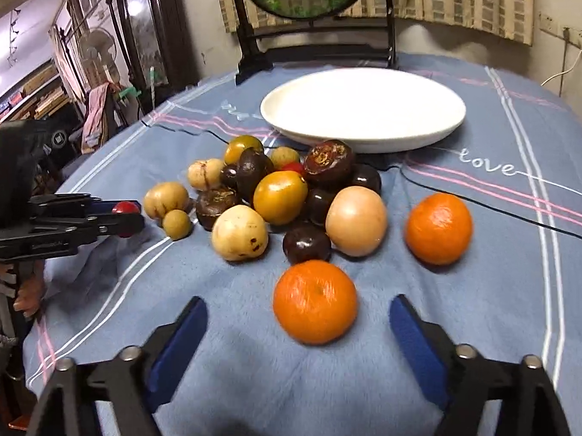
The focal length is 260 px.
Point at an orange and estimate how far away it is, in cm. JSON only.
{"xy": [315, 297], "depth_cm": 12.4}
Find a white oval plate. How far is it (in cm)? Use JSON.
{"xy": [375, 109], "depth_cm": 31.3}
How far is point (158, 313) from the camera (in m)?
0.160
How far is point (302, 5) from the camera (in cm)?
40.8
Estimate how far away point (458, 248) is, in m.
0.135
